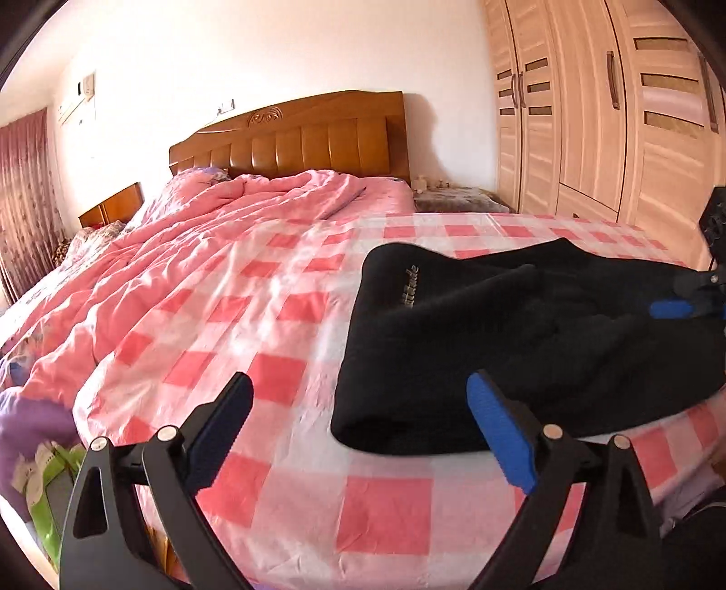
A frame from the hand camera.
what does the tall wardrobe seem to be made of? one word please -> wood
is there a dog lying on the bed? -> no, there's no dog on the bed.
Distance of the surface at <527, 256> from the lens in centimeters? No need to be exact. Write numbers in words. -> thirty-four centimetres
What is the Euclidean distance between the wooden headboard at <308, 140> and the pink checked bed sheet at <254, 327> in centimeters? No need to be exact. Write numbers in words. -> one hundred fifty-five centimetres
What's the range from the camera to the wooden headboard at <308, 140> in centimeters? No need to be exact. Write numbers in words. -> one hundred forty-eight centimetres
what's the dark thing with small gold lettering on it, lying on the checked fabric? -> it looks like a folded black piece of clothing.
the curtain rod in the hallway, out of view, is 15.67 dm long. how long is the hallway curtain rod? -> 15.67 dm
